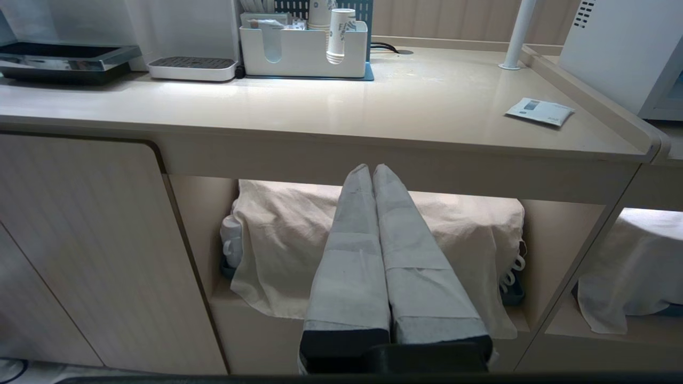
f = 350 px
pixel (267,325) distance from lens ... 91.1 centimetres.
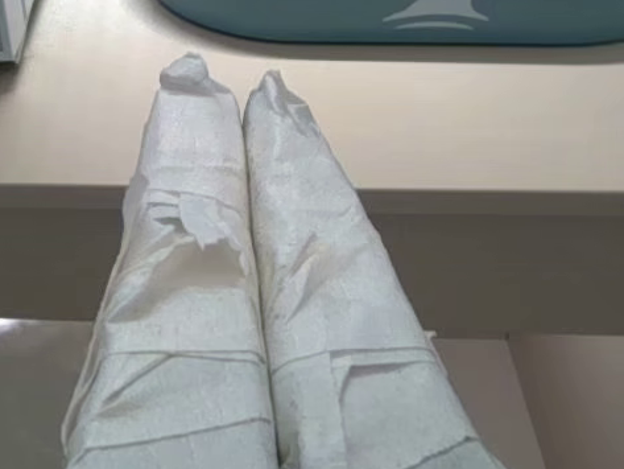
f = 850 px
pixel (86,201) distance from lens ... 39.7 centimetres.
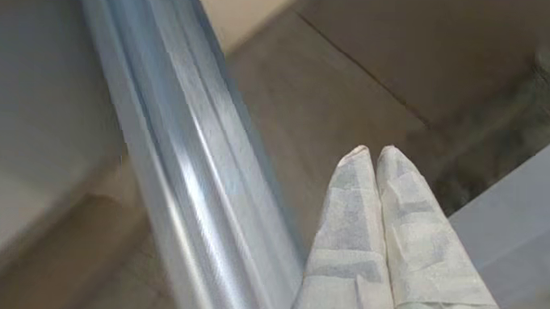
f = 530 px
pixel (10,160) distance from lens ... 30.6 centimetres.
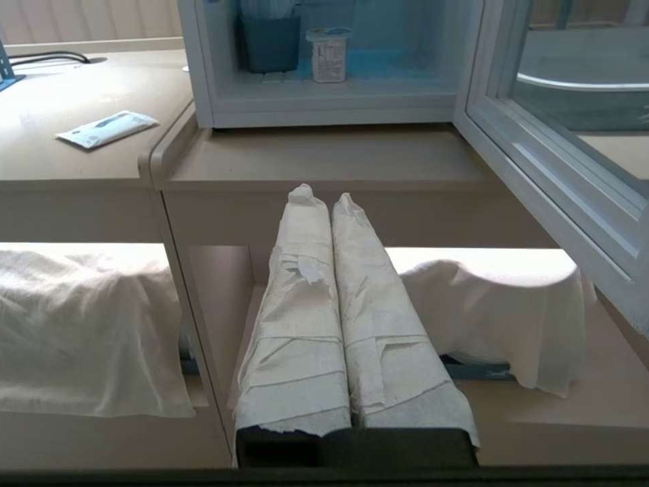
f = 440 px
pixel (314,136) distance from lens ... 61.2 centimetres.
